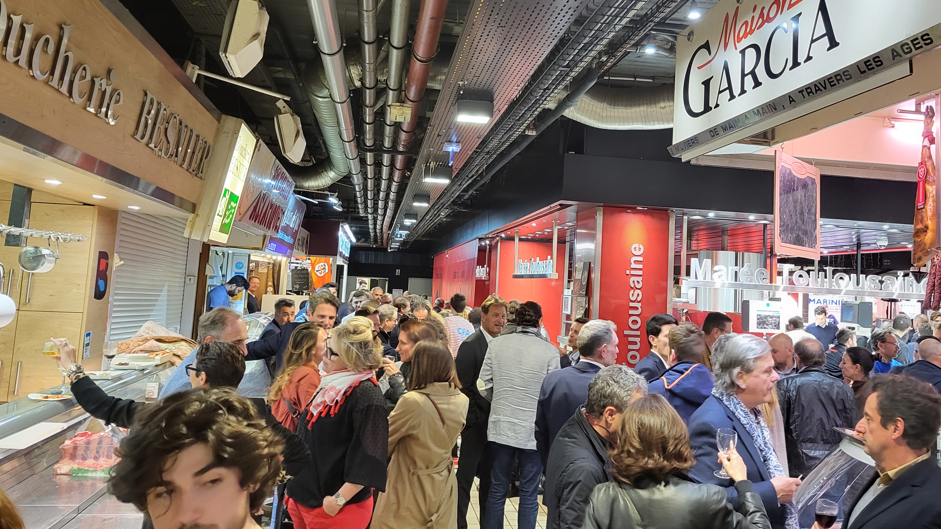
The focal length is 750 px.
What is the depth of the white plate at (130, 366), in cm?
534.8
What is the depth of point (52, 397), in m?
3.885
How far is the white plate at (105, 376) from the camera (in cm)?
482.0
